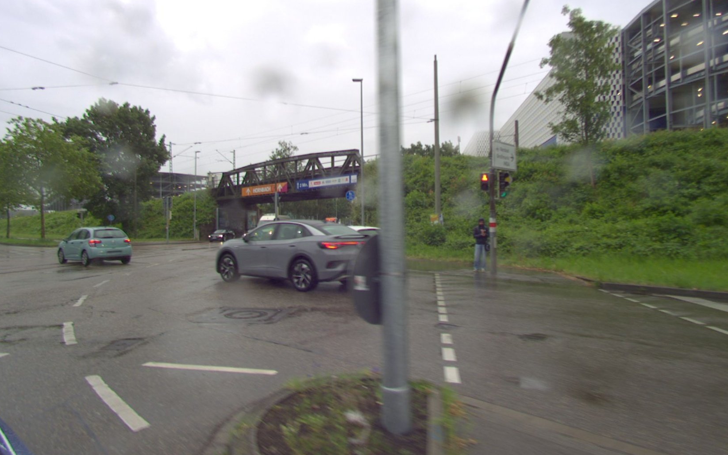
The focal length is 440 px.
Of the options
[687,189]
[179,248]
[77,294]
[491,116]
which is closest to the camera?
[77,294]

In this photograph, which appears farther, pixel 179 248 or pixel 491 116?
pixel 179 248

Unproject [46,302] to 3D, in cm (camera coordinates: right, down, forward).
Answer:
(-595, 138, 814)

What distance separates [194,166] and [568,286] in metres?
45.0

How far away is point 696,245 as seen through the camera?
580 inches

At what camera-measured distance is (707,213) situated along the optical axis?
16339mm

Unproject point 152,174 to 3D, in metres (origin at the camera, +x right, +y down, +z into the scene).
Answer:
(-26.40, -6.45, 54.13)

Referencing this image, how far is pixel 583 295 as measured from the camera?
1578 cm

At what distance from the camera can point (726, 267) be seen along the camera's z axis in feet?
41.5

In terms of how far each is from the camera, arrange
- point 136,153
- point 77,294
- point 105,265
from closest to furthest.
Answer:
point 77,294 < point 105,265 < point 136,153

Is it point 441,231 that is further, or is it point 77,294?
point 441,231

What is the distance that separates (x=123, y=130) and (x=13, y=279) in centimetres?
4694

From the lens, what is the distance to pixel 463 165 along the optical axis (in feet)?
102

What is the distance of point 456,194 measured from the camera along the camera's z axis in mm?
26659

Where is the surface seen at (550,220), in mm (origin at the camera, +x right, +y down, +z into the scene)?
(8585, -319, 20639)

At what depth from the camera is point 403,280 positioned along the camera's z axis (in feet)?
40.1

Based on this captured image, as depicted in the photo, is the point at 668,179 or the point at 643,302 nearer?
the point at 643,302

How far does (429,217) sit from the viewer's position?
24.9m

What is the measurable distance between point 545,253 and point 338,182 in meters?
27.7

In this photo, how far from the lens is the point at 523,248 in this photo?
1745 centimetres

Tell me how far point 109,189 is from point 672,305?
2244 inches

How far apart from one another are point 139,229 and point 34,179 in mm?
16459

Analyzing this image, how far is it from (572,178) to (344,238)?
18.5m
